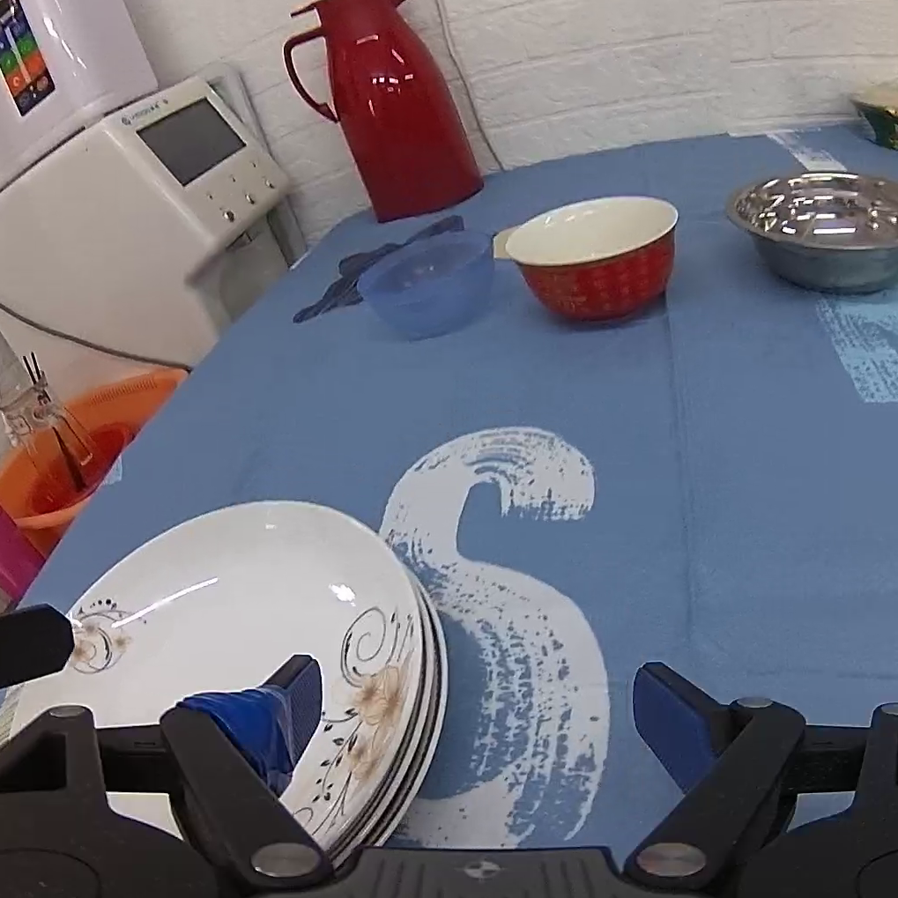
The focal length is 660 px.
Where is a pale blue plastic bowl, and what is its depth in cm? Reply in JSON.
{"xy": [428, 288], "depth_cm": 41.0}
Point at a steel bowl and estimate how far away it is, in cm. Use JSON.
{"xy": [854, 229], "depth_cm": 36.4}
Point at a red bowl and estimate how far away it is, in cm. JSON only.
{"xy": [604, 272], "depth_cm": 34.8}
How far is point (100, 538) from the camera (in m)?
0.398
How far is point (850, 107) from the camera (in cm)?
61.1
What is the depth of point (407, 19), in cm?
64.8
